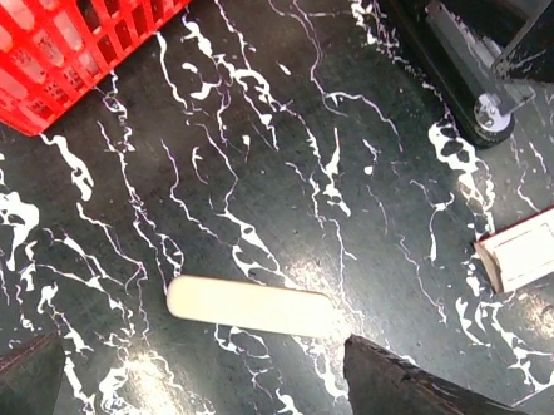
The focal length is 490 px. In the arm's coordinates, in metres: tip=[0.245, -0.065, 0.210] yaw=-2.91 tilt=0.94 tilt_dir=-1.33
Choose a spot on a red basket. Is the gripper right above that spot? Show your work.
Red basket: pixel (16, 43)
Spot straight below the gripper: (207, 326)
Error right in the picture ≈ -0.094 m
Error up in the picture ≈ 0.141 m
Picture right, in the arm's axes = (cos(yaw), sin(yaw)) = (cos(-2.91), sin(-2.91)) = (-0.973, -0.230)
Picture up, in the arm's axes = (-sin(yaw), cos(yaw)) = (0.230, -0.973)
Move = error right * picture right + error up * picture up = -0.094 * (-0.973, -0.230) + 0.141 * (0.230, -0.973) = (0.124, -0.116) m
Goal = tip + move = (0.245, -0.065) + (0.124, -0.116) = (0.369, -0.181) m
Distance to move = sqrt(0.124^2 + (-0.116)^2) = 0.170 m
Lined up (within 0.02 m)? 0.170 >= 0.02, so no
